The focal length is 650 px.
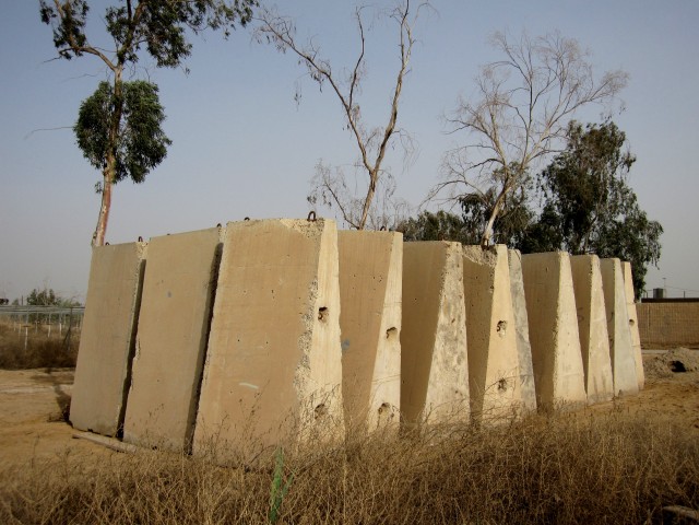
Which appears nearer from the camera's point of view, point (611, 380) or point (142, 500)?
point (142, 500)

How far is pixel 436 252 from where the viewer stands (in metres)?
6.79

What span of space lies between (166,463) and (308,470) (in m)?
0.92

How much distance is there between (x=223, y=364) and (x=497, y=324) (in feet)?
10.2

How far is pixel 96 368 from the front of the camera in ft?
25.1

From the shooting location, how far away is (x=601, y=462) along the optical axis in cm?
452

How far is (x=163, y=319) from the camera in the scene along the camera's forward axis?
661 centimetres

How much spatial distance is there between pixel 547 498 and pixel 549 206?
82.9ft

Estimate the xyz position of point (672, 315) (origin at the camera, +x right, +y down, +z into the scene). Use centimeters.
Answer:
(1228, 202, 2486)

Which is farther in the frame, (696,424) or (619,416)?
(696,424)

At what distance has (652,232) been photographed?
27984 millimetres

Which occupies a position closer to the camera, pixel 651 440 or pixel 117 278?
pixel 651 440

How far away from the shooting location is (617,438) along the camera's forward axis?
480 centimetres

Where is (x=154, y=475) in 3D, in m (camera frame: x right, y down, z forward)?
(-1.19, 1.30, 3.99)

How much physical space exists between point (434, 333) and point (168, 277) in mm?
2751

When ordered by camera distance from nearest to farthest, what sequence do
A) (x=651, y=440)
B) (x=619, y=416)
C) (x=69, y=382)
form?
(x=651, y=440) → (x=619, y=416) → (x=69, y=382)

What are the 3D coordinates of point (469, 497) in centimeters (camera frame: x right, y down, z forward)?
(77, 152, 423)

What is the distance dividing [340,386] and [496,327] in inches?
95.5

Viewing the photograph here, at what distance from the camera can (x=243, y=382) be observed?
5.43 m

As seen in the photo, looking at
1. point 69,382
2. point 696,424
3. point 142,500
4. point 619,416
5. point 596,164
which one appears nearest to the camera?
point 142,500

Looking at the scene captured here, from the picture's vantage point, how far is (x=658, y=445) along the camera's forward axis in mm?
4957

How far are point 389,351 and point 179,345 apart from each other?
201 cm

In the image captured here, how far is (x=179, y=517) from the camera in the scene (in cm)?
362
